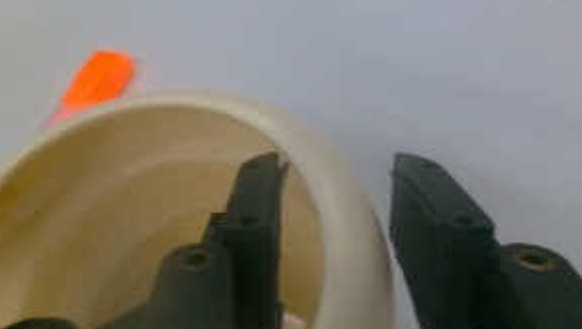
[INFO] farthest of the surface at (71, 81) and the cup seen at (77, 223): The surface at (71, 81)
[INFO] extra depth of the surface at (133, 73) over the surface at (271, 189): 16.8 cm
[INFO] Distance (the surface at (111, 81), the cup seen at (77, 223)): 13.2 cm
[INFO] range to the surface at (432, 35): 24.2 cm
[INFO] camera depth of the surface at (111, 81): 23.7 cm
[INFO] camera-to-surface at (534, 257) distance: 7.0 cm
